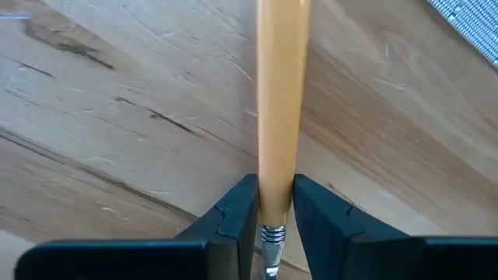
<question>Of the tan-handled utensil near column 282, row 102 and the spot at column 385, row 202, which lies nearer to the camera?</question>
<answer>tan-handled utensil near column 282, row 102</answer>
<question>Is it more than 4.2 cm from the camera to the spot at column 241, row 96? Return a boolean.</question>
<answer>True</answer>
<question>Could you estimate how far the spot at column 245, row 89 is from the camera? Give it in cm. Just the number.</question>
<answer>9.0</answer>
<question>Range to the spot at column 334, row 22? Give it in cm. Just the number.</question>
<answer>9.7</answer>
<question>Calculate the distance from the tan-handled utensil near column 282, row 102 to the spot at column 302, row 192. Give it in cm. Just the number.</question>
<answer>3.2</answer>
<question>what depth is the spot at column 228, row 85 at
Give it in cm. Just the number.</question>
<answer>8.8</answer>
<question>How far is the spot at column 334, row 22 to the spot at column 385, row 202? Give it in cm. Just the number.</question>
<answer>8.5</answer>
<question>Let me know the depth of the spot at column 209, row 167. Give it in cm. Just the number.</question>
<answer>9.4</answer>
